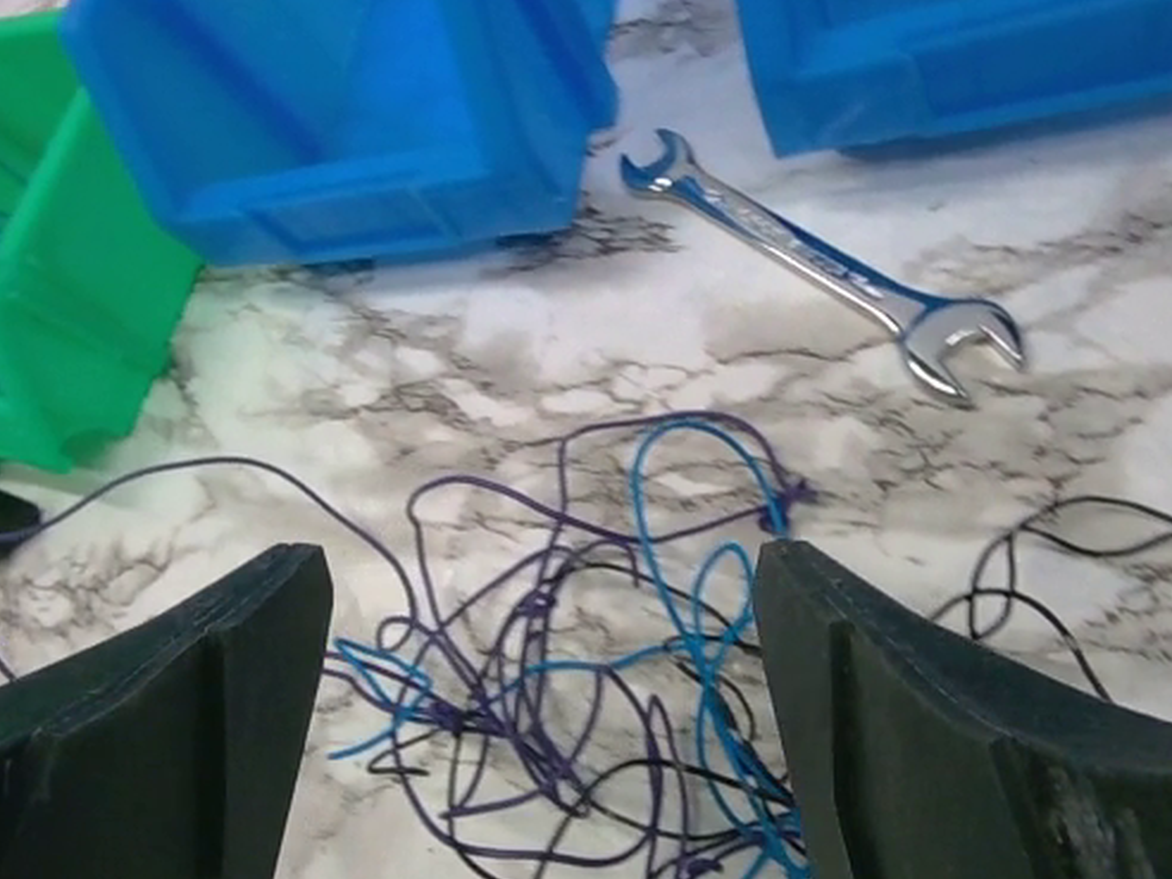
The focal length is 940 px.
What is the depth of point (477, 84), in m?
0.26
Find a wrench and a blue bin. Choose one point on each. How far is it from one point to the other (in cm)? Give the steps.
Wrench: at (930, 327), depth ≈ 25.6 cm
Blue bin: at (341, 60), depth ≈ 40.5 cm
Offset across the image ≈ 24.1 cm
Depth offset = 40.5 − 25.6 = 14.9 cm
Total distance = √(offset across the image² + depth offset²) = √(24.1² + 14.9²) = 28.3 cm
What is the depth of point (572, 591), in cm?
27.4
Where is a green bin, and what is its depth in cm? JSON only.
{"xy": [3, 294], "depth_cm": 31.8}
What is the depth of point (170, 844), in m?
0.09
